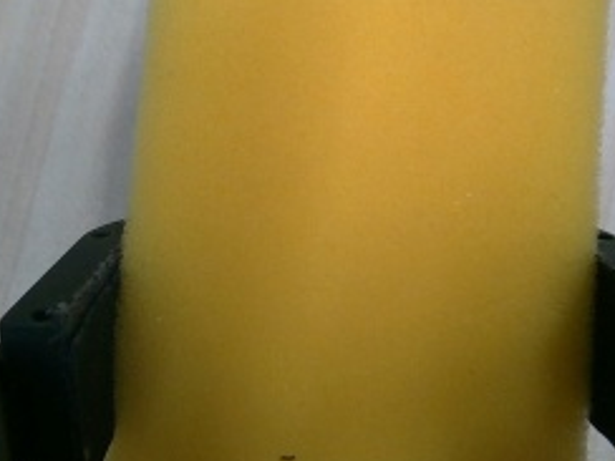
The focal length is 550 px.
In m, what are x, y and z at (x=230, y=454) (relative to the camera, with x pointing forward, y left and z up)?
(0.074, 0.010, -0.030)

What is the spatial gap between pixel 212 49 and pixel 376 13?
22 millimetres

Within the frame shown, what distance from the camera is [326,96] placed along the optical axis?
0.072m

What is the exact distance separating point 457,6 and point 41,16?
0.101 meters

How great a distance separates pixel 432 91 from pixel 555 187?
0.022 meters

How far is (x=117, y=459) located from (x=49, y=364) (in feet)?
0.075

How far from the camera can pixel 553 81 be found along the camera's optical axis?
0.076 meters

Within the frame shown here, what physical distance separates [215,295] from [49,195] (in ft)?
0.228

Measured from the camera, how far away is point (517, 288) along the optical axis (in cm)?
7.6

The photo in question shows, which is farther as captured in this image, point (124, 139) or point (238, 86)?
point (124, 139)

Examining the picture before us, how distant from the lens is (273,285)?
73 millimetres

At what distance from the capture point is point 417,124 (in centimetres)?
7.3

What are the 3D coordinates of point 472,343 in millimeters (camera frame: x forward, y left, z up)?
(75, -22, -15)

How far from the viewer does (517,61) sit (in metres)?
0.074

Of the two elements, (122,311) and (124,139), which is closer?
(122,311)

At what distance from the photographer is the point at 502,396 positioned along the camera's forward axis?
76 mm

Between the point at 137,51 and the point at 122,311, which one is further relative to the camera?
the point at 137,51

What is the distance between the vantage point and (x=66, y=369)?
66 mm

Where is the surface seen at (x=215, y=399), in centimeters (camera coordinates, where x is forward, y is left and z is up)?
(7.4, 1.2, -2.3)

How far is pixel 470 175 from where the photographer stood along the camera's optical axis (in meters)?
0.074

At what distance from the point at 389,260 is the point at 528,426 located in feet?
0.101
